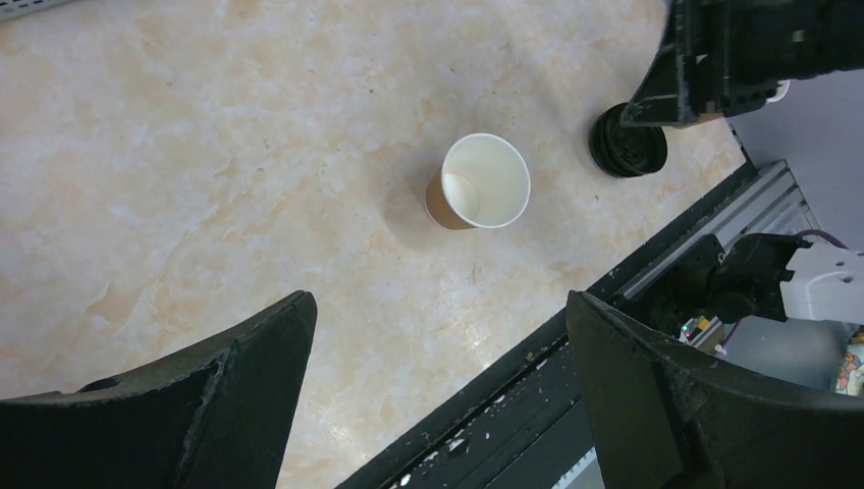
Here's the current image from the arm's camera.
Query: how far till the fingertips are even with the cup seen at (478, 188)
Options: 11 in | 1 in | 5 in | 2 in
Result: 11 in
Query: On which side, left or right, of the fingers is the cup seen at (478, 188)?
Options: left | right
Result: right
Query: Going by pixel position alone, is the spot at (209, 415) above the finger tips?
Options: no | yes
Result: no
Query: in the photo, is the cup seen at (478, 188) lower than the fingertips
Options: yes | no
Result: no
